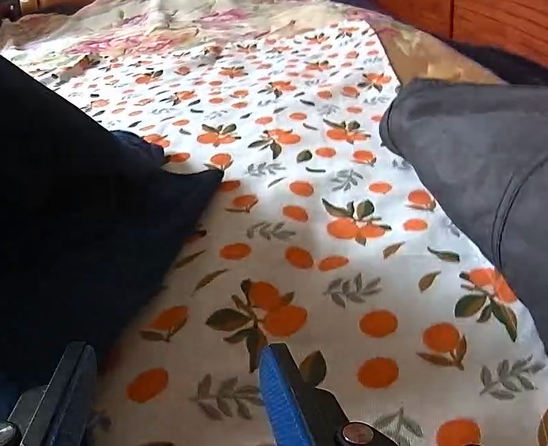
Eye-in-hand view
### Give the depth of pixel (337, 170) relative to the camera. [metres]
0.400m

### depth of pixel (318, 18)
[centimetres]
90.6cm

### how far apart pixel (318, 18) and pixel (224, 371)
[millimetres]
905mm

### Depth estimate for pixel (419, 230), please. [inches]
12.4in

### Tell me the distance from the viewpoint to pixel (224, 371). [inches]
8.3in

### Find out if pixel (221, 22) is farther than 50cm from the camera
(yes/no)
yes

